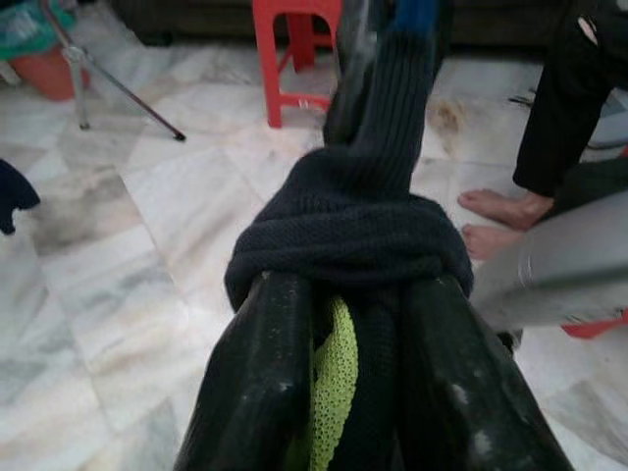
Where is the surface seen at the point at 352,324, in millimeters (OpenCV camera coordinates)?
(7, 18, 76)

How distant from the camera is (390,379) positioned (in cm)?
7.0

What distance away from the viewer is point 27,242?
119.2 cm

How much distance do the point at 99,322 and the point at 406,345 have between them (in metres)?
1.141

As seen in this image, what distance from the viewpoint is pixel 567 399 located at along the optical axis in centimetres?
82.6

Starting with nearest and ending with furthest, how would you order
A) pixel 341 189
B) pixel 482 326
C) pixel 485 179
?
pixel 482 326
pixel 341 189
pixel 485 179

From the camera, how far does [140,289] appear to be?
1.058 m

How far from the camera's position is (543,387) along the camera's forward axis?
0.843 m

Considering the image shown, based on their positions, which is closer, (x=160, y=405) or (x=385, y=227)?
(x=385, y=227)

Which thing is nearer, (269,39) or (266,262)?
(266,262)

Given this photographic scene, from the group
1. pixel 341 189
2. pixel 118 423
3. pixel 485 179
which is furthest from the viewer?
pixel 485 179

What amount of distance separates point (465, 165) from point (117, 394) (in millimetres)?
1086

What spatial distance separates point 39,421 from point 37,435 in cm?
2.9

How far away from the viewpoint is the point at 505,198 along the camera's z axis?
1.015m

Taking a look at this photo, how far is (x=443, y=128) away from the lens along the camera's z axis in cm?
123.1

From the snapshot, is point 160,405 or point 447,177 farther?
point 447,177

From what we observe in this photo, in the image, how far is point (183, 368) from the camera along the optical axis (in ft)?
3.061

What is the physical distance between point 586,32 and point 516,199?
0.394 m

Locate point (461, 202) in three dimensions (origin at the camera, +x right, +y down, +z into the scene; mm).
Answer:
(385, -82, 1071)

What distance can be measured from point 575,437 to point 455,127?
0.859m

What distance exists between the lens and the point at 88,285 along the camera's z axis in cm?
108.6

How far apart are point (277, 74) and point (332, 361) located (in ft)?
4.031

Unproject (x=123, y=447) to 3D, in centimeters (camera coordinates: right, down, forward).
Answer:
(-42.8, 47.1, 86.2)
